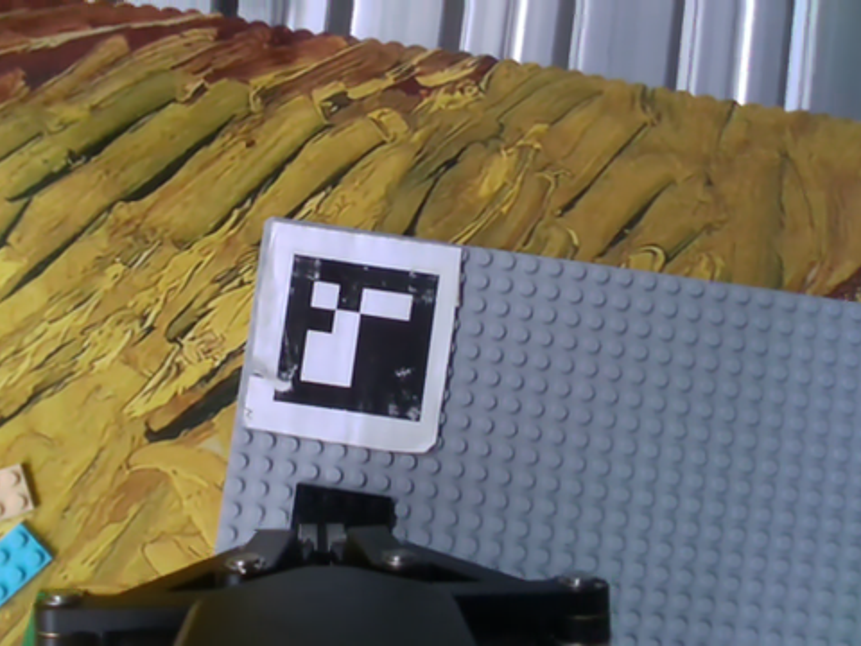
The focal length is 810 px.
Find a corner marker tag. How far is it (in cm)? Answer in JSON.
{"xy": [357, 289], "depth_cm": 27.3}
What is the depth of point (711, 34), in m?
0.284
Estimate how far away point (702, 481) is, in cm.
27.2
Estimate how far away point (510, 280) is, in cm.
27.5
